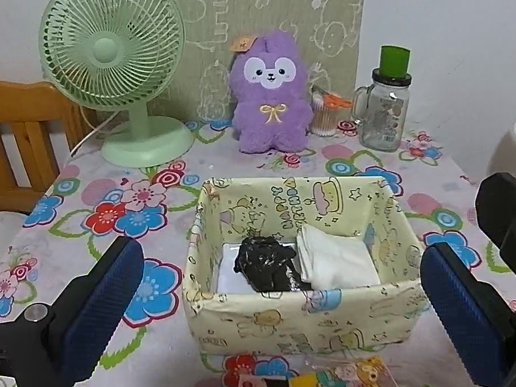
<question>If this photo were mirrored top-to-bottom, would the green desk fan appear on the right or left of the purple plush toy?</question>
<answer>left</answer>
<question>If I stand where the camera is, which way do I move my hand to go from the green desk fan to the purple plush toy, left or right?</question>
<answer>right</answer>
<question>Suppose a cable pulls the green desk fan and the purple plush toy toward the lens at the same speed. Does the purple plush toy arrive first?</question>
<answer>no</answer>
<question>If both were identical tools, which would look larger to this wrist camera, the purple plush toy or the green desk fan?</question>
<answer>the green desk fan</answer>
